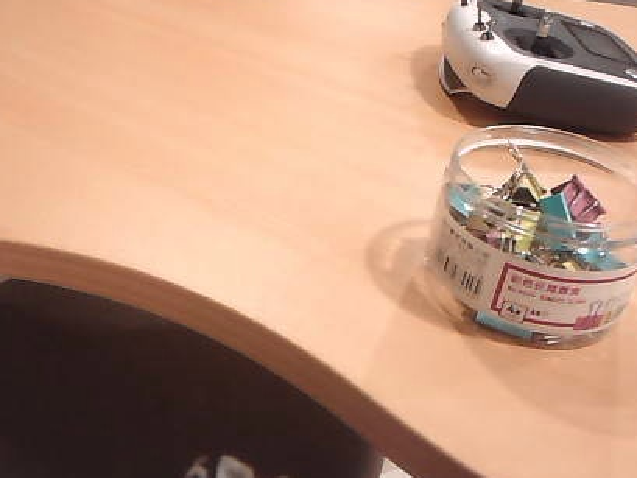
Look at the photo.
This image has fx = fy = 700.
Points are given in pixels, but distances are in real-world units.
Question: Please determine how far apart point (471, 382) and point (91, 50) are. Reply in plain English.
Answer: Taking depth into account, point (471, 382) and point (91, 50) are 430 millimeters apart.

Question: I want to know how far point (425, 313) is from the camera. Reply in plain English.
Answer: The depth of point (425, 313) is 348 millimeters.

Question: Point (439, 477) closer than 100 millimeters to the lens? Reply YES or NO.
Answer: NO.

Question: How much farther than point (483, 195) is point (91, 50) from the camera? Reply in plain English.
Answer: Point (91, 50) sits deeper in the scene than point (483, 195), by 246 millimeters.

